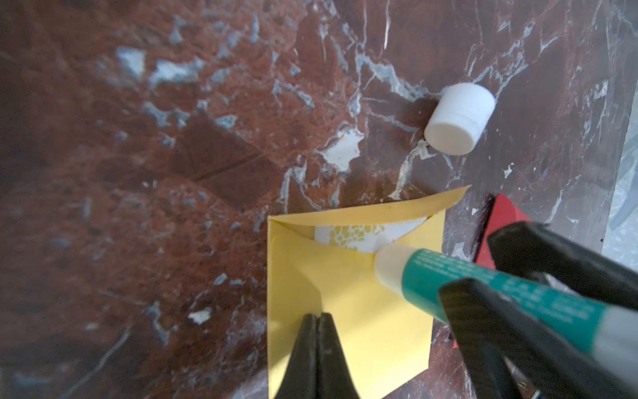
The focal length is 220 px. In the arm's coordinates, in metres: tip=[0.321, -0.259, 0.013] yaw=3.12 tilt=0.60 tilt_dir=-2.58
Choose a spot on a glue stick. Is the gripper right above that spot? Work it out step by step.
Glue stick: at (532, 300)
Spot straight below the gripper: (312, 318)
Gap right in the image: about 0.034 m
Gap up in the image: about 0.030 m
Image right, in the arm's axes = (cos(yaw), sin(yaw)) = (cos(3.12), sin(3.12)) = (-1.000, 0.022)
Image up, in the arm's axes = (-sin(yaw), cos(yaw)) = (-0.022, -1.000)
Move = gap right * image right + gap up * image up = 0.034 * (-1.000, 0.022) + 0.030 * (-0.022, -1.000) = (-0.035, -0.029) m
Goal = tip + move = (0.321, -0.259) + (-0.035, -0.029) = (0.286, -0.288) m
Length of the move = sqrt((-0.035)^2 + (-0.029)^2) = 0.045 m
Lined up (within 0.02 m)? 0.045 >= 0.02, so no
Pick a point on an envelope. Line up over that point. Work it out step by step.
Envelope: at (349, 310)
Spot straight below the gripper: (312, 318)
Gap right in the image: about 0.019 m
Gap up in the image: about -0.001 m
Image right, in the arm's axes = (cos(yaw), sin(yaw)) = (cos(3.12), sin(3.12)) = (-1.000, 0.022)
Image up, in the arm's axes = (-sin(yaw), cos(yaw)) = (-0.022, -1.000)
Move = gap right * image right + gap up * image up = 0.019 * (-1.000, 0.022) + (-0.001) * (-0.022, -1.000) = (-0.019, 0.001) m
Goal = tip + move = (0.321, -0.259) + (-0.019, 0.001) = (0.302, -0.258) m
Length of the move = sqrt((-0.019)^2 + 0.001^2) = 0.019 m
Lined up before moving (within 0.02 m)? 0.019 < 0.02, so yes
